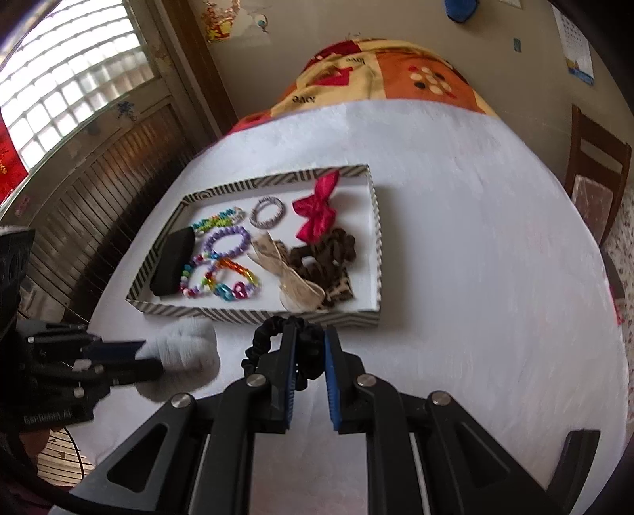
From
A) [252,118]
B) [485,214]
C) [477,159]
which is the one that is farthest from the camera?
[252,118]

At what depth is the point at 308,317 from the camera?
0.683 feet

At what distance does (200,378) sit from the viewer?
147 millimetres

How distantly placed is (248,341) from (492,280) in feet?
0.893

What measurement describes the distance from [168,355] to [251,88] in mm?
897

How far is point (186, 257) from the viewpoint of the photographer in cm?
32.3

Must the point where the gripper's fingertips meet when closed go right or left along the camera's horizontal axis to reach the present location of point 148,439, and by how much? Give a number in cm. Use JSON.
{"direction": "left", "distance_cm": 4.9}

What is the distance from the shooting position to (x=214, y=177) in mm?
474

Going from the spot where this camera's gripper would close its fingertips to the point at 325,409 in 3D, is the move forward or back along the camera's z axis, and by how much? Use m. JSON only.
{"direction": "forward", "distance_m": 0.054}

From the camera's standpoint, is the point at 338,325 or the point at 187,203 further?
the point at 187,203

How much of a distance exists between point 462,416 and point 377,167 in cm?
38.0

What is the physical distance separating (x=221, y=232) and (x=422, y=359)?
1.013 ft

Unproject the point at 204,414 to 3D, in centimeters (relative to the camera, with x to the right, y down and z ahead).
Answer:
(-3.3, 4.7, 6.4)

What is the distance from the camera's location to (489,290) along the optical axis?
20.3 cm

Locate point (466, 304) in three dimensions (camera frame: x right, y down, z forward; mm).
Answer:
(162, 34, 204)

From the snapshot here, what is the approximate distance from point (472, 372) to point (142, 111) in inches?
33.34

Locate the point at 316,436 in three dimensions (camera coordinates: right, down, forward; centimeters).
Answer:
(0.9, 14.0, 17.0)

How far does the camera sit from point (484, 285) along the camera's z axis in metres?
0.208

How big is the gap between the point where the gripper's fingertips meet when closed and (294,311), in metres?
0.076

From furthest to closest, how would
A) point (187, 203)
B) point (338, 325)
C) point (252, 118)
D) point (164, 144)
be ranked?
point (164, 144), point (252, 118), point (187, 203), point (338, 325)

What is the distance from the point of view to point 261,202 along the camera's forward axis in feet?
1.187

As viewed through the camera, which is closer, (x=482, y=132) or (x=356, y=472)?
(x=356, y=472)

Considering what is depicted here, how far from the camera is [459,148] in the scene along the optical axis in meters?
0.328

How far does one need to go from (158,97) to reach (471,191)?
0.807 m

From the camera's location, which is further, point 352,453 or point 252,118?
point 252,118

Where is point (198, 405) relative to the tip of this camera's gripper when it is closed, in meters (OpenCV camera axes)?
(-0.038, 0.009, -0.062)

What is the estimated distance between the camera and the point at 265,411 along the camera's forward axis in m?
0.069
